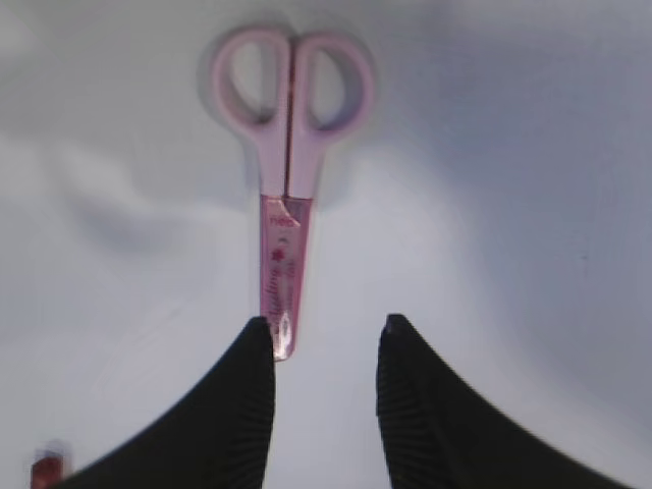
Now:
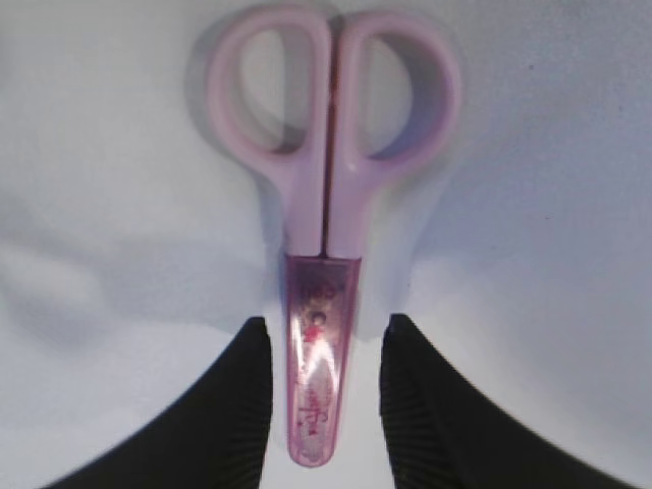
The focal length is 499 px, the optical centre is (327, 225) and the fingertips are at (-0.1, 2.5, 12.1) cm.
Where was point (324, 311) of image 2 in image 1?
[286, 237]
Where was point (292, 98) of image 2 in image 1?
[266, 88]
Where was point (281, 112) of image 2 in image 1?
[259, 97]
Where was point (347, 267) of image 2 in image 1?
[303, 204]
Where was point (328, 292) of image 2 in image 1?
[289, 222]
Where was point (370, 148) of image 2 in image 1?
[318, 123]
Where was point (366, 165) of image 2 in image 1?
[313, 133]
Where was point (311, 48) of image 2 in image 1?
[277, 55]
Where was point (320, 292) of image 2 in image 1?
[283, 222]
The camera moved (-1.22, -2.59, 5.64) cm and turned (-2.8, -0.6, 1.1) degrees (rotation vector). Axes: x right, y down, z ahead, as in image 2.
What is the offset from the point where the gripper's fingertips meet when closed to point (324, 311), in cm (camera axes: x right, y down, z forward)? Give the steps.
Match in image 1: (286, 237)
Lens distortion: small
Corrected for the turn = (286, 237) rotated by (2.8, 0.6, -1.1) degrees = (291, 213)
Shift in y = 213 − 311 = -98 px
Pixels from centre = 213 − 225 = -12 px
Depth = (focal length × move down − pixels from centre × move ahead) / shift = (499 × (-2.59) − (-12) × 5.64) / (-98) = (-1292.41 − (-67.68)) / (-98) = -1224.73 / (-98) = 12.5 cm
Right of the camera = (x − centre x) × depth / focal length = (324 − 327) × 12.5 / 499 = -0.1 cm
Down from the camera = (y − centre y) × depth / focal length = (311 − 225) × 12.5 / 499 = 2.2 cm
Offset = (right, down, depth) − fingertips = (-0.1, 2.2, 12.5) − (-0.1, 2.5, 12.1) = (0.0, -0.3, 0.4) cm
Between the fingers? yes
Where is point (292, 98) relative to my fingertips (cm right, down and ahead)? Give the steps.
Match in image 1: (266, 88)
Lens distortion: small
Corrected for the turn = (266, 88) rotated by (2.8, 0.6, -1.1) degrees = (268, 63)
Shift in y = 63 − 98 = -35 px
Pixels from centre = 63 − 225 = -162 px
Depth = (focal length × move down − pixels from centre × move ahead) / shift = (499 × (-2.59) − (-162) × 5.64) / (-35) = (-1292.41 − (-913.68)) / (-35) = -378.73 / (-35) = 10.8 cm
Right of the camera = (x − centre x) × depth / focal length = (292 − 327) × 10.8 / 499 = -0.8 cm
Down from the camera = (y − centre y) × depth / focal length = (98 − 225) × 10.8 / 499 = -2.7 cm
Offset = (right, down, depth) − fingertips = (-0.8, -2.7, 10.8) − (-0.1, 2.5, 12.1) = (-0.7, -5.2, -1.3) cm
Between the fingers? no
